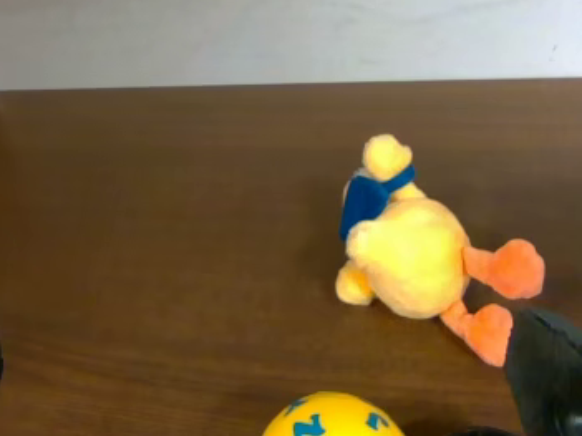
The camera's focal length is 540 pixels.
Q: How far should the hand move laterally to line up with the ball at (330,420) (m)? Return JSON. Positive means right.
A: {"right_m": 0.028}
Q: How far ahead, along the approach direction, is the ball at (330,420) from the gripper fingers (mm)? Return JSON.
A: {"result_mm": 64}
